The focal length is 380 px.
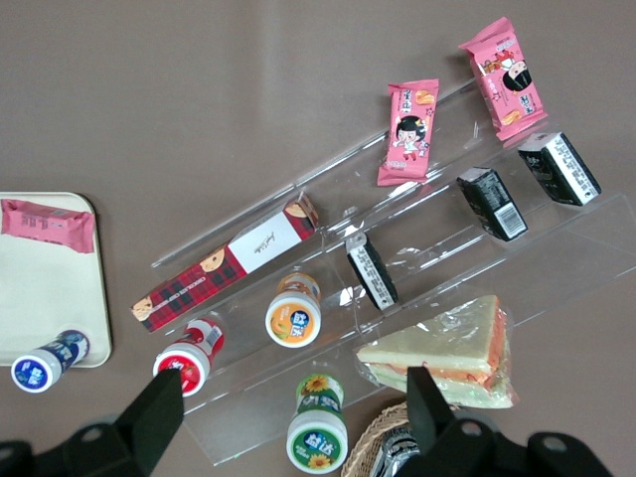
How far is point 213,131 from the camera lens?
1.680ft

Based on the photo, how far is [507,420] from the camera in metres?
0.584

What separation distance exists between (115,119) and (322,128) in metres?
0.280

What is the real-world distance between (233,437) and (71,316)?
32.7 cm

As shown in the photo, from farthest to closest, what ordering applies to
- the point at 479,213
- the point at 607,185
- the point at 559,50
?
the point at 607,185, the point at 559,50, the point at 479,213

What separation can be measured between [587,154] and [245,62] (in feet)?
1.520

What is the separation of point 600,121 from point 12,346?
2.956 ft

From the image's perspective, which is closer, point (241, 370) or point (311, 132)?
point (311, 132)

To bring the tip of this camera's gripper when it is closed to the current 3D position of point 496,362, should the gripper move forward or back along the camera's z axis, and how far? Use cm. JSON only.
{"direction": "forward", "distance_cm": 15.1}

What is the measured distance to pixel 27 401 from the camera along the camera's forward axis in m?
0.608

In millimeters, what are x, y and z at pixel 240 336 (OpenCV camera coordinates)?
(-115, 138, 540)

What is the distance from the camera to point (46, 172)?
1.744ft

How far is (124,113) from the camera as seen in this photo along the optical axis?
1.679 feet

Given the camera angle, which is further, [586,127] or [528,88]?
[586,127]

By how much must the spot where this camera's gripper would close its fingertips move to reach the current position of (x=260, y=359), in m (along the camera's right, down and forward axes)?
(-0.078, 0.119, 0.393)

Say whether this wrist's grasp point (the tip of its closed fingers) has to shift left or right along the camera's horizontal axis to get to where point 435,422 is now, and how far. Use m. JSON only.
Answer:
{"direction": "right", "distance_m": 0.041}

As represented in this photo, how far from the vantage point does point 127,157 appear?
1.717 ft

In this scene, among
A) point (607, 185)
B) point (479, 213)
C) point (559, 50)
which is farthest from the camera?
point (607, 185)

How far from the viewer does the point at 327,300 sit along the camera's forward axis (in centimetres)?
53.7

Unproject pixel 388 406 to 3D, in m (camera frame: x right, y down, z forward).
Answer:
(0.101, 0.259, 0.587)

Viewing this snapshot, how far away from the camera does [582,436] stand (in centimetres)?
58.4

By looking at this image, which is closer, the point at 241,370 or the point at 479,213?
the point at 479,213

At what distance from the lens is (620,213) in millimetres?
372

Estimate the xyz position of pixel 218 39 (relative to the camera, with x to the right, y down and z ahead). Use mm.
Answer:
(-134, -257, 488)

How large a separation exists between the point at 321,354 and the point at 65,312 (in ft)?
1.371

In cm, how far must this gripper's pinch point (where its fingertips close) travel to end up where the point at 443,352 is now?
20.6
